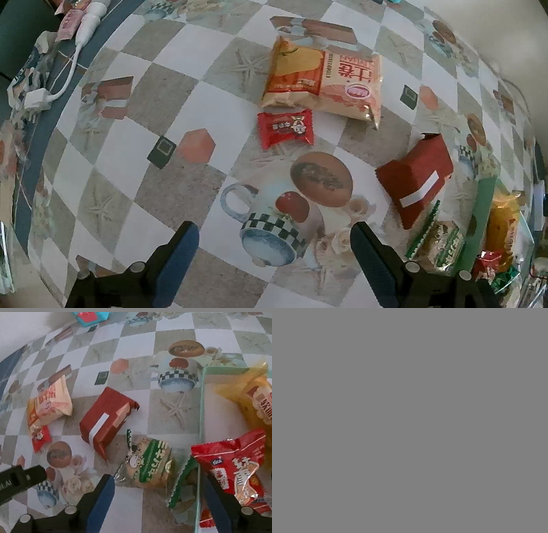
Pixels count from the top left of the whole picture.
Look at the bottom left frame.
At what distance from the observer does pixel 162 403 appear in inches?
8.07

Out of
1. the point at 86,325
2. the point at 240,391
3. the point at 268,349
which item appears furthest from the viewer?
the point at 86,325

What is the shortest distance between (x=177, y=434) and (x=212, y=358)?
125mm

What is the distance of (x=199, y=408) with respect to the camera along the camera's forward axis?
187mm

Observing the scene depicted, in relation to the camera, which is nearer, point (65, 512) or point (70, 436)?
point (65, 512)

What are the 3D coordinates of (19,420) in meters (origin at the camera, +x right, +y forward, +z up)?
(-0.251, 0.297, 0.009)

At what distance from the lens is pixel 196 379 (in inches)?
8.00

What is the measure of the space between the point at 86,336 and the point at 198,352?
246 millimetres

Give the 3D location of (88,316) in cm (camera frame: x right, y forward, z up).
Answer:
(-11.5, 31.6, 23.9)

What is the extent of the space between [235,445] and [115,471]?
0.133 metres

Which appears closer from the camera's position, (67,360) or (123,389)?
(123,389)

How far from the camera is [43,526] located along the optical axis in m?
0.064

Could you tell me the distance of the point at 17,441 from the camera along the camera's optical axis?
0.901ft

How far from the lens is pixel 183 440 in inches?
7.03

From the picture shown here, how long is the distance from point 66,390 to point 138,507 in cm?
19.0

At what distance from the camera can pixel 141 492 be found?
6.73 inches

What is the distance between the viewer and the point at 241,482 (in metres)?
0.103

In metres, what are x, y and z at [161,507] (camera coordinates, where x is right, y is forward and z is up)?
(0.025, 0.158, -0.089)

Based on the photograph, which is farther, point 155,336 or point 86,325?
point 86,325

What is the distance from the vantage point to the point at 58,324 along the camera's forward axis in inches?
16.16

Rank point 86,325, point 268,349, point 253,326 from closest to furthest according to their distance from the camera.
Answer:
1. point 268,349
2. point 253,326
3. point 86,325

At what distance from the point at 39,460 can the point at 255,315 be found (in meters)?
0.476

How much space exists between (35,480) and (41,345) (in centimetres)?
42.0
